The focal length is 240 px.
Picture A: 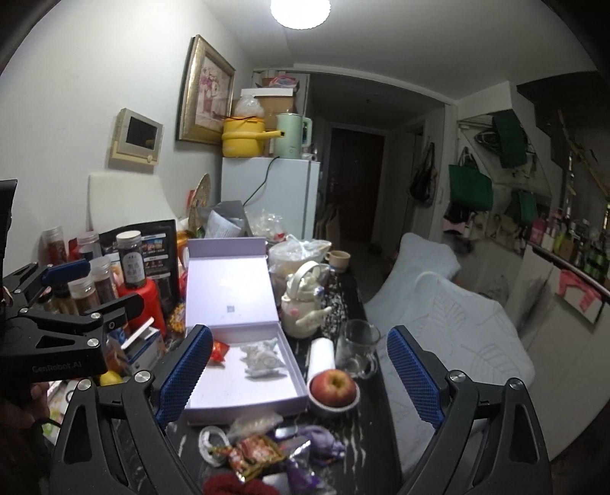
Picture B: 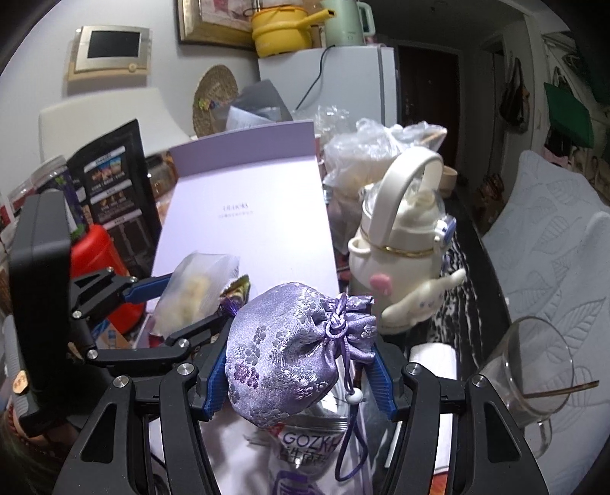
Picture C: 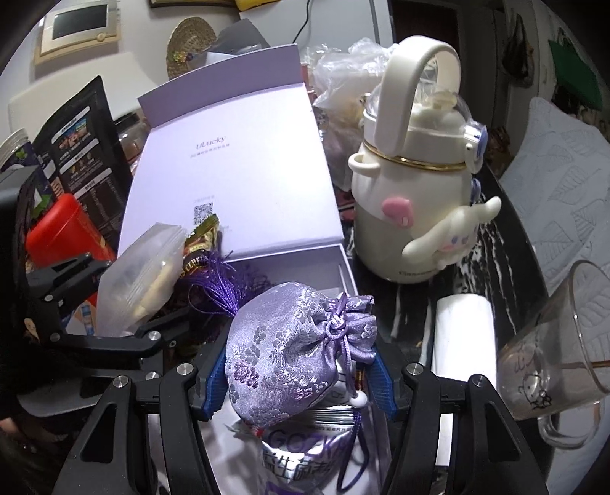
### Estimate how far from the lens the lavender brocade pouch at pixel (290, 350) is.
7.9 centimeters.

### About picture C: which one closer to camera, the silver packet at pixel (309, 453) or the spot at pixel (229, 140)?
The silver packet at pixel (309, 453).

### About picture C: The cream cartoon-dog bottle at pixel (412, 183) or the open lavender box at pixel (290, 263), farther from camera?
The open lavender box.

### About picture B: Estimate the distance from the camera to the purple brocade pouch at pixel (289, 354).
8.2 centimeters.

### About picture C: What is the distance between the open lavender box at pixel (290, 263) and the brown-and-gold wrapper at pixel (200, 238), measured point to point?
7.0 centimeters.

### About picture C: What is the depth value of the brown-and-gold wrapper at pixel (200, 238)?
15.5 centimeters.

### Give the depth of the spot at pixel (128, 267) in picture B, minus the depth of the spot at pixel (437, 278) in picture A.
-24.2 centimeters.

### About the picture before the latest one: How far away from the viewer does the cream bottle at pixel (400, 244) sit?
17.8 centimeters.

